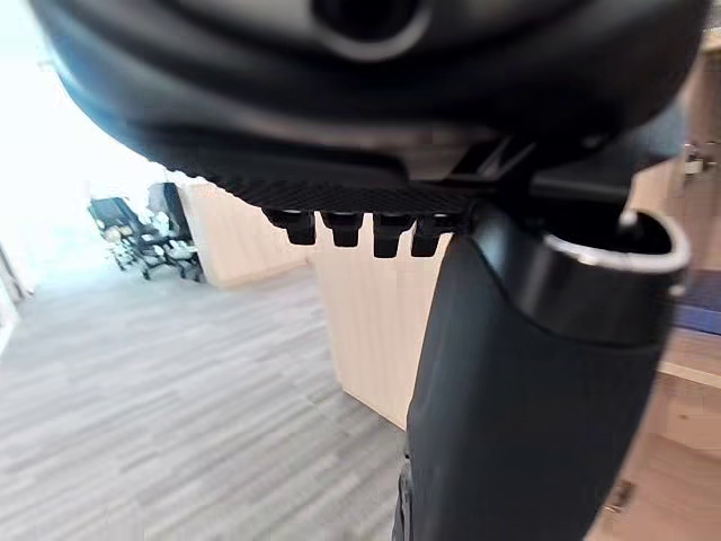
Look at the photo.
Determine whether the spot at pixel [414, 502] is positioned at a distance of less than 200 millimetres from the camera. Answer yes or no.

yes

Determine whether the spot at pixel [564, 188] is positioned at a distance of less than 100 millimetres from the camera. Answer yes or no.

yes

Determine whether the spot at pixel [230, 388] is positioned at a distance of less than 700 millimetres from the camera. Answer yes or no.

no

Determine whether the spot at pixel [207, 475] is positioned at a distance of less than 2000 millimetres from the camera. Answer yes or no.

yes

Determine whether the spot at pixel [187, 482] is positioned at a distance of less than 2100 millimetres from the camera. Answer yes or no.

yes

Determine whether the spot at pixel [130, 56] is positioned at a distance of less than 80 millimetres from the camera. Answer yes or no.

yes

